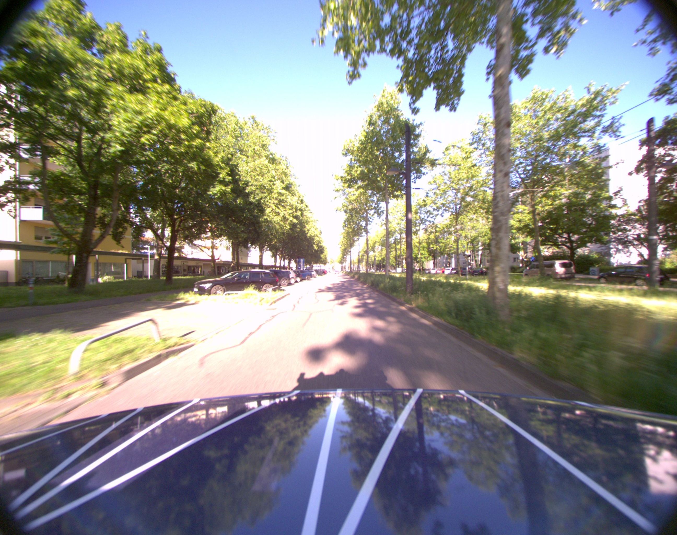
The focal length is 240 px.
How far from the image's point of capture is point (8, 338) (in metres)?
4.86

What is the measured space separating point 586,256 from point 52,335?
53.6 meters

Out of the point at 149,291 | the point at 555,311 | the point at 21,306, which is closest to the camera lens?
the point at 555,311

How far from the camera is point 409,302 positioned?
958 centimetres

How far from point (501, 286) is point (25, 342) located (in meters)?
10.2

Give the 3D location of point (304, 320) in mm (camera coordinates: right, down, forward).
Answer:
(-1149, 1665, 7799)

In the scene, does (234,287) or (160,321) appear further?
(234,287)

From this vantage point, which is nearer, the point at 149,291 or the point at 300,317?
the point at 300,317

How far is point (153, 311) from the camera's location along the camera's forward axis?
344 inches

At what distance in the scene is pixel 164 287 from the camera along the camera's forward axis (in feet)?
51.7

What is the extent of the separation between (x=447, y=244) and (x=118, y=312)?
56.8 meters

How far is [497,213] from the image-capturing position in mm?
5158

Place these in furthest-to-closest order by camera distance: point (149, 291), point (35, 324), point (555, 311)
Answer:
point (149, 291) → point (35, 324) → point (555, 311)

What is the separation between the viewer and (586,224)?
2338 cm

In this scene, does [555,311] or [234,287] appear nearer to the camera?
[555,311]

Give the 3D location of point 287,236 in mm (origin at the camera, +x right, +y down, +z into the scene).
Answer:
(-8575, -5466, 39176)

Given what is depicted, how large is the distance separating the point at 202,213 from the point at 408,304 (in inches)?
587

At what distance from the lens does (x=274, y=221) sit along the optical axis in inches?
1036

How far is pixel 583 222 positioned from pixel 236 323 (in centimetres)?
3159

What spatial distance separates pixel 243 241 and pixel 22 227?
20229 mm

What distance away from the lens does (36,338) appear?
5402mm

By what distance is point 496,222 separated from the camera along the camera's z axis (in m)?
5.20

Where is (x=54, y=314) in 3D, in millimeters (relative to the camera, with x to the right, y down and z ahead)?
(-9253, 1452, 7720)
